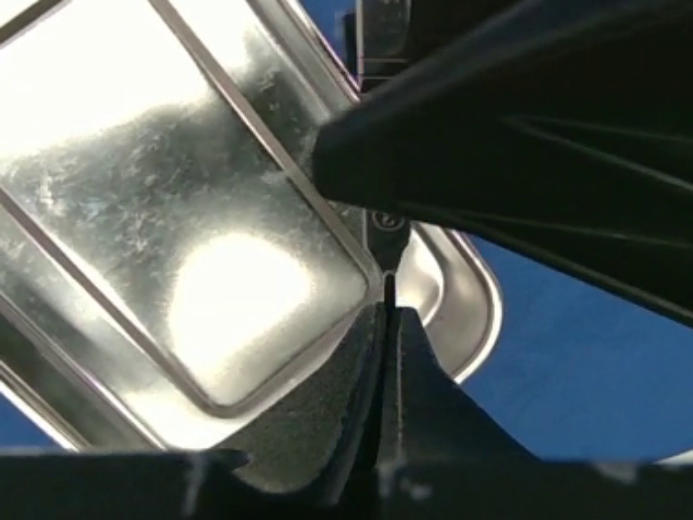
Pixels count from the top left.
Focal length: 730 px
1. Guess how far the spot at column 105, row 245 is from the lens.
roughly 28.9 cm
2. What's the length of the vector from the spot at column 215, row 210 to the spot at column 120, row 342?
roughly 6.5 cm
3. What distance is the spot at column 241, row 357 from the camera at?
roughly 31.2 cm
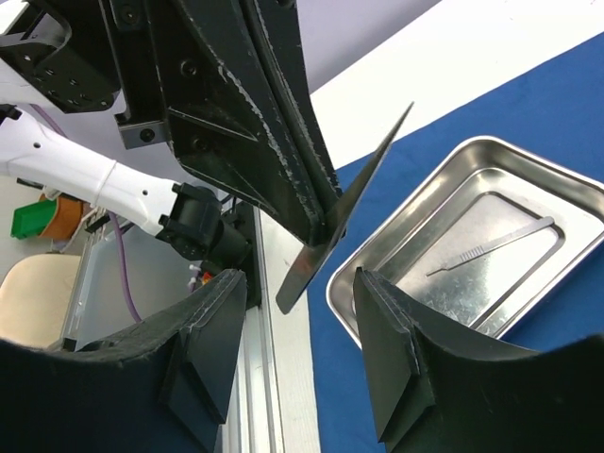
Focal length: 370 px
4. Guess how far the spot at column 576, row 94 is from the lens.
roughly 37.7 cm
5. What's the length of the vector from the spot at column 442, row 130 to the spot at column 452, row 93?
roughly 6.3 cm
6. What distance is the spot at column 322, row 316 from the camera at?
roughly 43.5 cm
